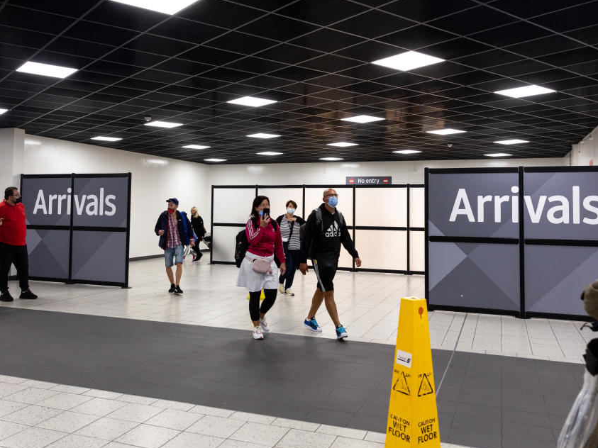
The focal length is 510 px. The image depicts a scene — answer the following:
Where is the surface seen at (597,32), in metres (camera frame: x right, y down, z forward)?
(3.37, -2.16, 5.87)

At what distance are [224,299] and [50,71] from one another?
458 cm

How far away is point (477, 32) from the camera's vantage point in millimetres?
5859

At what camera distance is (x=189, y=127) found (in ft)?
39.9

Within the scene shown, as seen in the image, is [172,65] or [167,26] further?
[172,65]

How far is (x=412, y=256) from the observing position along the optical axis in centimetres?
1347

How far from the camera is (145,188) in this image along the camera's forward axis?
16956 mm

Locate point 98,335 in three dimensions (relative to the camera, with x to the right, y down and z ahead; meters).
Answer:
(-2.44, 1.36, 6.14)

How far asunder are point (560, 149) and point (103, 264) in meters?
13.5

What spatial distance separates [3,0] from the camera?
4914 millimetres

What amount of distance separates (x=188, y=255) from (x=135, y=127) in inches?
291

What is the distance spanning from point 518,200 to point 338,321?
344 cm

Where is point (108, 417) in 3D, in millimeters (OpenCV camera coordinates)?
(-1370, 1393, 3617)

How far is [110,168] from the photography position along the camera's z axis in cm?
1565

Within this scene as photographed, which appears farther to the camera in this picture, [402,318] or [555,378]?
[555,378]

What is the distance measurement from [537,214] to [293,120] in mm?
5667

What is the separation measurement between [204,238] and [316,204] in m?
5.16

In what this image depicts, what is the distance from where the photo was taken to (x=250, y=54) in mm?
6678

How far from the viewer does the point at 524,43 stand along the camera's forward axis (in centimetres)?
625

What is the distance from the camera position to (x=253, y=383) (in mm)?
4421

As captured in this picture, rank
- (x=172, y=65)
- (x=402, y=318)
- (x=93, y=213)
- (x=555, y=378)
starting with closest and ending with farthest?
1. (x=402, y=318)
2. (x=555, y=378)
3. (x=172, y=65)
4. (x=93, y=213)

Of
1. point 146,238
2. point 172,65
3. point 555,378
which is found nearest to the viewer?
point 555,378

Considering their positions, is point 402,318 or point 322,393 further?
point 322,393
